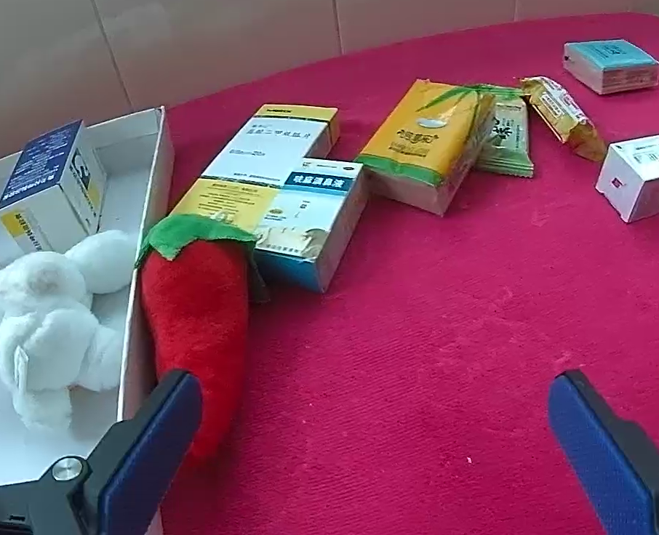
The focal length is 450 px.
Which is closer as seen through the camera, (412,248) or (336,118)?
(412,248)

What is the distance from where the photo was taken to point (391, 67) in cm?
34.9

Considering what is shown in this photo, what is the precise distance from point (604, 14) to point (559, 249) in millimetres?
418

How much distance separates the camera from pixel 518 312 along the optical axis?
0.186m

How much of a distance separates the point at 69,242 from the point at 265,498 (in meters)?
0.189

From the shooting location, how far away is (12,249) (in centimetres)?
26.3

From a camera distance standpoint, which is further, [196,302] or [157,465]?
[196,302]

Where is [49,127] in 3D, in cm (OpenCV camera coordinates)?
(-25.9, -12.2, 33.6)

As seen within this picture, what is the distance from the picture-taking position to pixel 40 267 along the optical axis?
0.524 ft

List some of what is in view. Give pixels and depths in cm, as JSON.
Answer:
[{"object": "teal box", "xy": [612, 66], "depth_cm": 26.7}, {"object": "small white box", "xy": [645, 174], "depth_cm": 18.3}, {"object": "white plush rabbit", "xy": [38, 318], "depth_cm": 15.2}, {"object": "red plush chili", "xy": [198, 318], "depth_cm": 16.8}, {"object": "blue-topped box", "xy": [49, 183], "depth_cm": 21.4}, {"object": "yellow pack", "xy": [427, 143], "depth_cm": 21.9}]

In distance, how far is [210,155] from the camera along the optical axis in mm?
302

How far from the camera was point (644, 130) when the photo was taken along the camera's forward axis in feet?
0.833

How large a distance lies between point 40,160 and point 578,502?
330 millimetres

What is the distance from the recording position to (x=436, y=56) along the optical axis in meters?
0.355

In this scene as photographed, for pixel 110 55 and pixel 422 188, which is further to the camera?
pixel 110 55

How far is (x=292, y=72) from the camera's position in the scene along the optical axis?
37.3cm

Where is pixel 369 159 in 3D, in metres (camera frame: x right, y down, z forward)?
(0.020, -0.057, 0.230)

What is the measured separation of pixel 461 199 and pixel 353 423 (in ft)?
0.443
